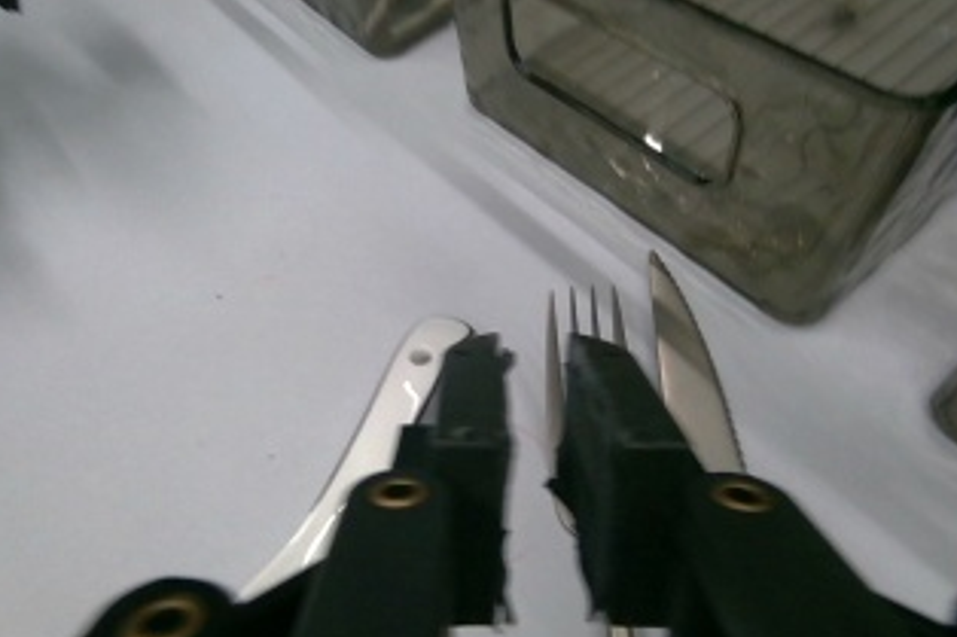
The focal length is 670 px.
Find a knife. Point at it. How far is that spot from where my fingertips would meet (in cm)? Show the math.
Where the fingertips would meet: at (517, 377), depth ≈ 11.2 cm
Knife: at (693, 394), depth ≈ 17.5 cm
Ahead = object depth - fingertip depth = 17.5 - 11.2 = 6.3 cm
Right of the fingertips ≈ 5.1 cm
Down from the fingertips ≈ 0.8 cm
Straight-line distance = √(ahead² + right² + down²) = √(6.3² + 5.1² + 0.8²) = 8.1 cm
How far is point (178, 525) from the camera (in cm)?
17.7
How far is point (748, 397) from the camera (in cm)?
17.4
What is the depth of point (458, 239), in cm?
21.7
